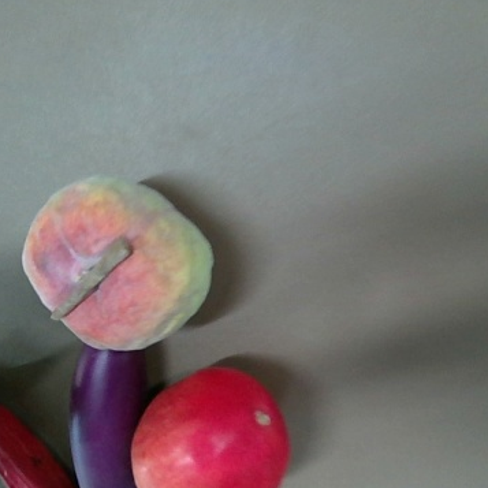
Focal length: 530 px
Is it untrue that the peach is not right of the red apple?
No
Which way should the wrist shift in the image, left or right, to go from hovering above the peach to hovering above the red apple?
Right
